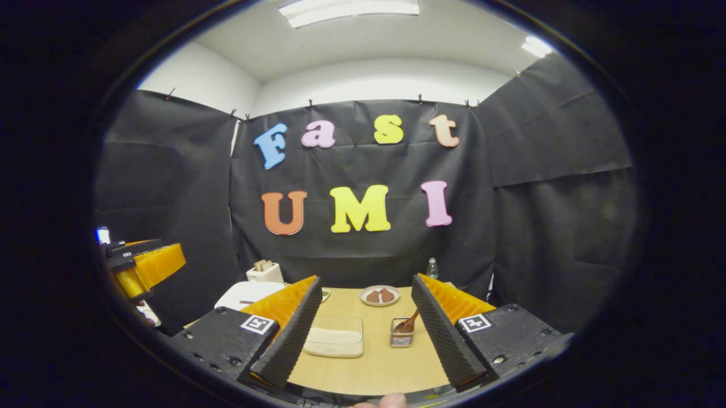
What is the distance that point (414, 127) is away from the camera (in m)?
1.182

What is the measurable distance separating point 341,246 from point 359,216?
236 millimetres

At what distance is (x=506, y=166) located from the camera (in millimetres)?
897

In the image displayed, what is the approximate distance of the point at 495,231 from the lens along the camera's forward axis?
1.011 m

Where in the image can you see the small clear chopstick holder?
[401, 339]

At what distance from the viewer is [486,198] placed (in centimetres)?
104.9

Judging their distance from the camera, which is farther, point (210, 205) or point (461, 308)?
point (210, 205)

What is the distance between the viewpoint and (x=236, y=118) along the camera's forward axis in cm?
96.4

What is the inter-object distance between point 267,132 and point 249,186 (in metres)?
0.468

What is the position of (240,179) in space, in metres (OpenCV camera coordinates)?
(-0.847, -0.218, 1.032)

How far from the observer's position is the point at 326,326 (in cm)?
57.3

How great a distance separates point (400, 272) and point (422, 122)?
3.948ft

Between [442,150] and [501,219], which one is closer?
[501,219]

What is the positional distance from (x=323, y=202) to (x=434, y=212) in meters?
0.699

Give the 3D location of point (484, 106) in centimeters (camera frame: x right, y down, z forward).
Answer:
(99.7, -95.1, 102.9)

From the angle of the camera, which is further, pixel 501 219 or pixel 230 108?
pixel 230 108

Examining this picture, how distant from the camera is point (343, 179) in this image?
1.150 m

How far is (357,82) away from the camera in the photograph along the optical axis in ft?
4.598
